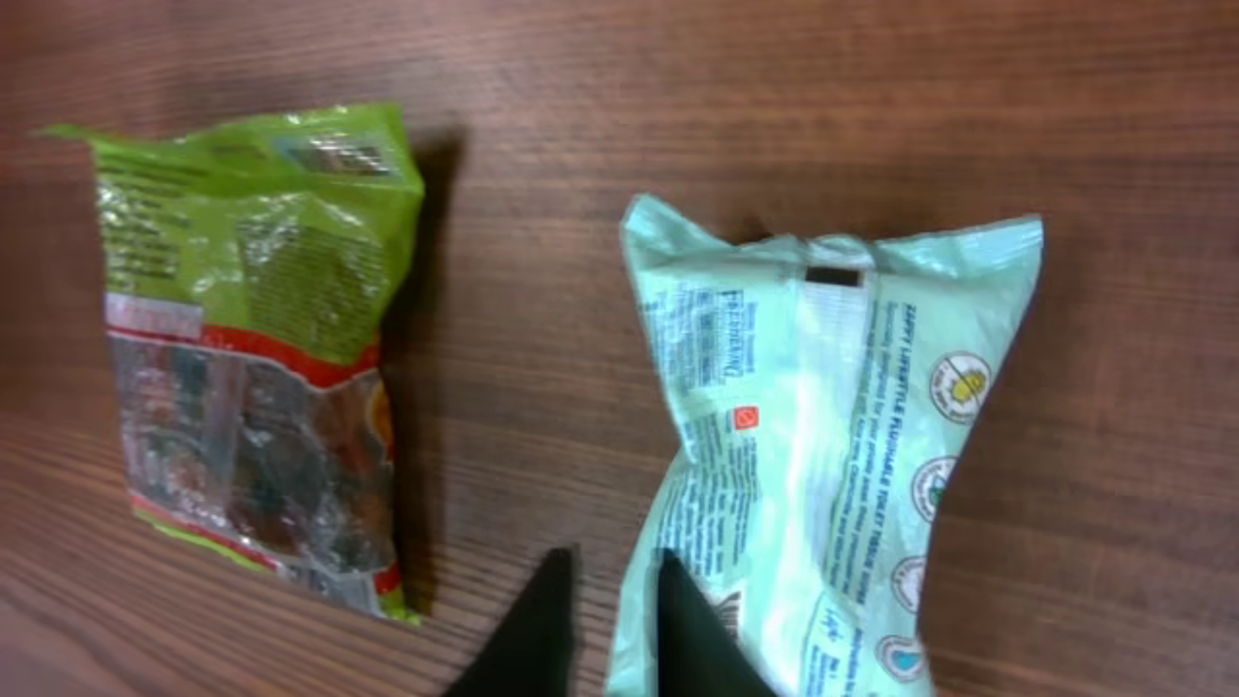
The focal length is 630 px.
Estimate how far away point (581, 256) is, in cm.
17.5
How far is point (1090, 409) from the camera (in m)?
0.134
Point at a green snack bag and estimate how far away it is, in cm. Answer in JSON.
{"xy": [260, 210], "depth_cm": 19.6}
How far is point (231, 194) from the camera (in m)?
0.200
